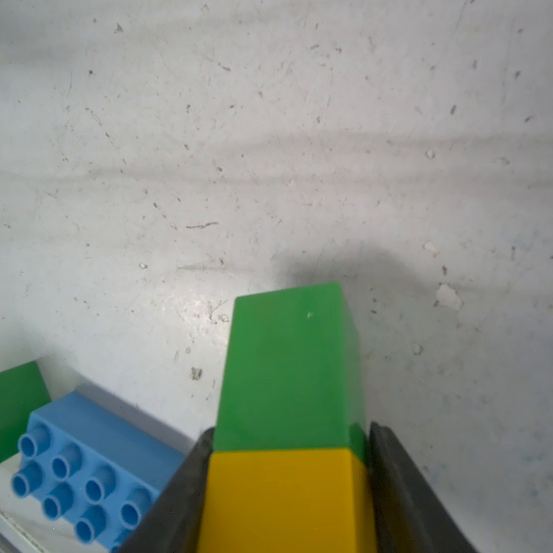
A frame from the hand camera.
(1) I'm aiming for the long blue brick @ (98, 469): left or right from here?
Solution: left
(2) Give the sideways, vertical and forward/back distances from the fingertips to the green cube @ (292, 391). I need it in mm.
Solution: left: 2, up: 24, back: 3
(3) Along the approach direction, how far is the long blue brick @ (98, 469) past the fingertips? I need it in mm. Digits only.
Solution: 12
